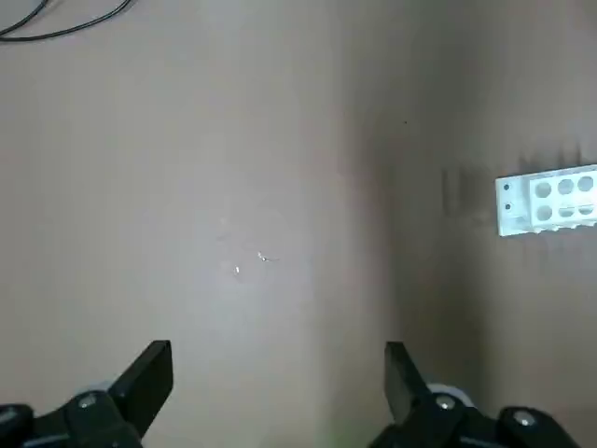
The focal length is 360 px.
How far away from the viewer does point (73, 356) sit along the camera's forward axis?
66.3 centimetres

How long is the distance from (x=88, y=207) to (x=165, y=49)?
29.7 cm

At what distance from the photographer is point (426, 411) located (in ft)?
0.305

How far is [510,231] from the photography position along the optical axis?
1.988 feet

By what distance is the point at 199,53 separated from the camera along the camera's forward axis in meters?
0.586

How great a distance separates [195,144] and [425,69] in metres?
0.400

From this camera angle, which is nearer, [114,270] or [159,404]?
[159,404]

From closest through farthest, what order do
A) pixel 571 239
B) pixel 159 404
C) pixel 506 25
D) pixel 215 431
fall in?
pixel 159 404 < pixel 506 25 < pixel 571 239 < pixel 215 431

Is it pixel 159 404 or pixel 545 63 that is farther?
pixel 545 63

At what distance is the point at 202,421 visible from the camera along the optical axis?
2.239ft

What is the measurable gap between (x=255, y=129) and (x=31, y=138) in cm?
37.9

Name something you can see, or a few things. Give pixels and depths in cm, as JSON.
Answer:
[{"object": "rack", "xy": [549, 200], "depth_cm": 52.1}]

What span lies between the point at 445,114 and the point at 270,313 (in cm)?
45.3

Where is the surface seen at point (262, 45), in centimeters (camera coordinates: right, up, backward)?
(-6.1, 29.8, -58.4)

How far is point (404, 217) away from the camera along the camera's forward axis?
0.624 m

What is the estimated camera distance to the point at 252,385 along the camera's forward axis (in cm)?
67.1

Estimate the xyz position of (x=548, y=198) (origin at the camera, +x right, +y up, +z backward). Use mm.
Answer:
(360, 45, -521)

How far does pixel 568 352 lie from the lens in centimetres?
65.9
